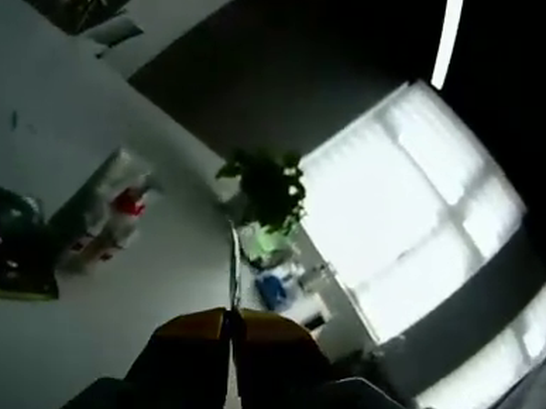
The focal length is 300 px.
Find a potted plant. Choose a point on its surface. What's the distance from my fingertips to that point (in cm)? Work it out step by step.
Where the fingertips would meet: pixel (226, 290), depth: about 12.4 cm
Potted plant: pixel (270, 199), depth: about 111.6 cm
Ahead = object depth - fingertip depth = 111.6 - 12.4 = 99.2 cm
Right of the fingertips: about 14.3 cm
Down from the fingertips: about 4.3 cm
Straight-line distance = sqrt(ahead^2 + right^2 + down^2) = sqrt(99.2^2 + 14.3^2 + 4.3^2) = 100.3 cm
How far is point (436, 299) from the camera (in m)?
1.859
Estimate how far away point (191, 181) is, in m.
1.076
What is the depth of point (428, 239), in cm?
204.7
